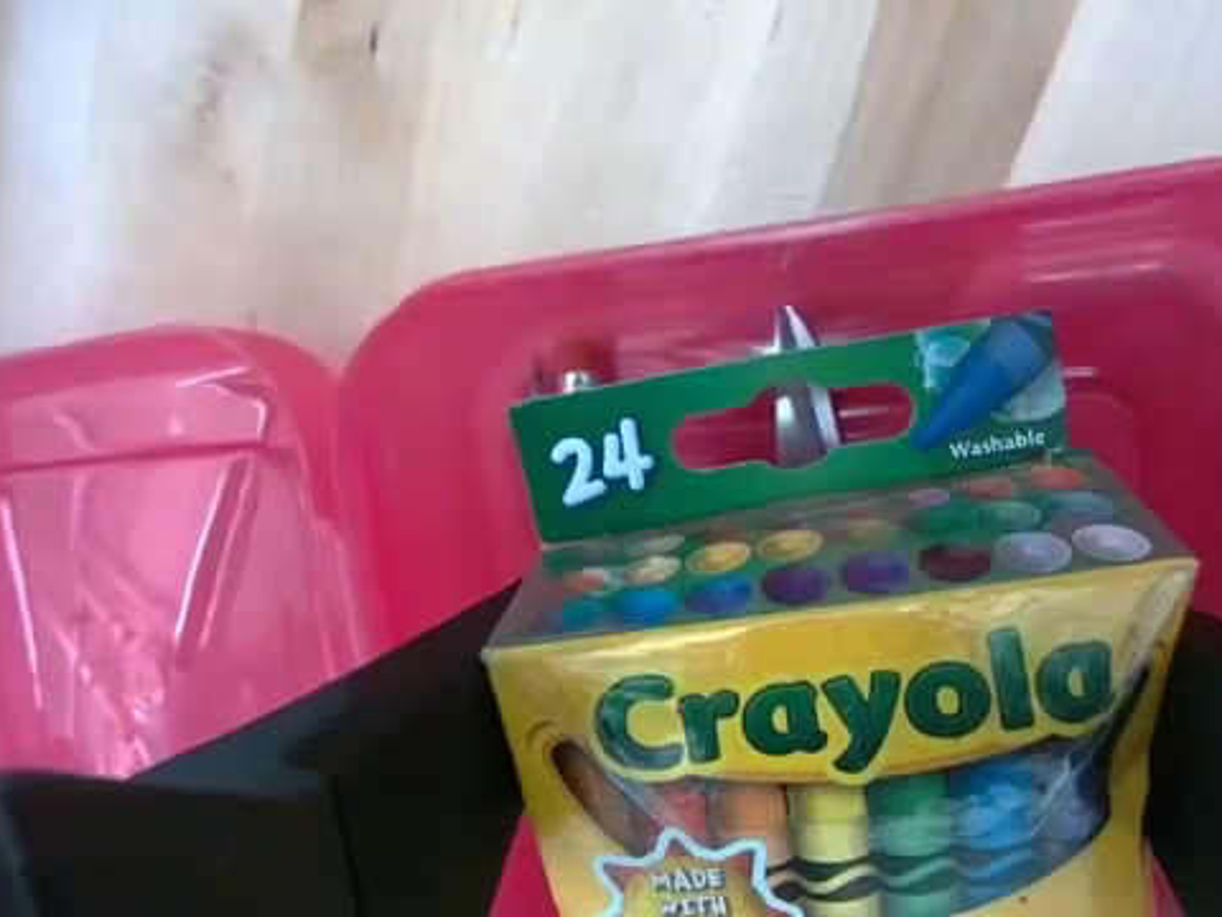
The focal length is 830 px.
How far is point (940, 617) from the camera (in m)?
0.077
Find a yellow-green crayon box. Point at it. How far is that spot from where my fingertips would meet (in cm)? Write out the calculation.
Where the fingertips would meet: at (810, 611), depth ~ 11.0 cm
Yellow-green crayon box: at (831, 673), depth ~ 7.9 cm
Ahead = object depth - fingertip depth = 7.9 - 11.0 = -3.1 cm
Right of the fingertips ~ -0.1 cm
Down from the fingertips ~ 0.1 cm
Straight-line distance = sqrt(ahead**2 + right**2 + down**2) = sqrt((-3.1)**2 + (-0.1)**2 + 0.1**2) = 3.1 cm
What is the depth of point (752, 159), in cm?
13.8
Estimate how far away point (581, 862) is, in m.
0.084
